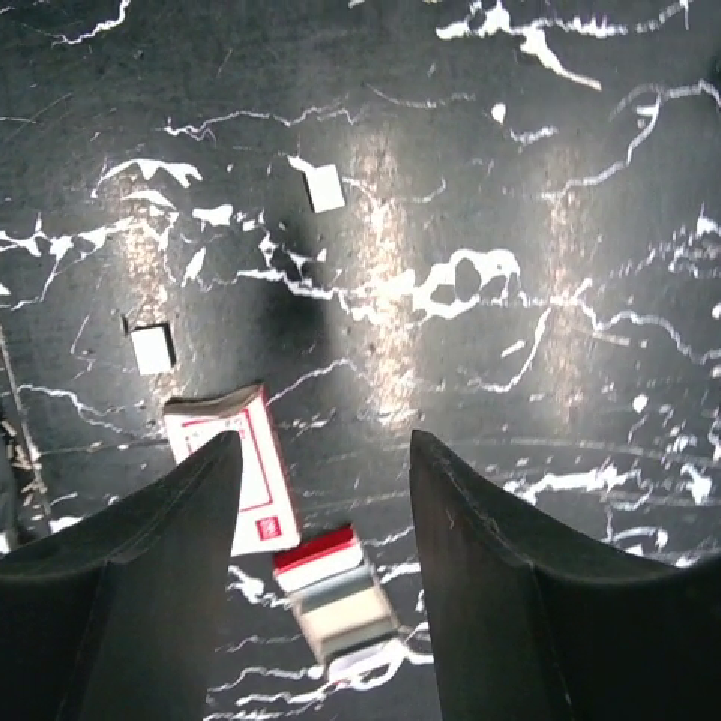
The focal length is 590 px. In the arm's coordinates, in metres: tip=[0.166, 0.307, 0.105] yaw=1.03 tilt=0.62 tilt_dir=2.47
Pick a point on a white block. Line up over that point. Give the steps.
White block: at (150, 341)
Where the gripper would land: (305, 360)
Offset right in the image ~ -0.059 m
Offset up in the image ~ 0.009 m
Image right, in the arm's axes = (cos(yaw), sin(yaw)) = (cos(1.03), sin(1.03)) = (0.515, 0.857)
Image up, in the arm's axes = (-sin(yaw), cos(yaw)) = (-0.857, 0.515)
Move = offset right * image right + offset up * image up = -0.059 * (0.515, 0.857) + 0.009 * (-0.857, 0.515) = (-0.038, -0.046) m
Goal = tip + move = (0.166, 0.307) + (-0.038, -0.046) = (0.128, 0.261) m
Distance to move = sqrt((-0.038)**2 + (-0.046)**2) = 0.060 m
Lined up before the move (within 0.02 m)? 0.060 >= 0.02, so no
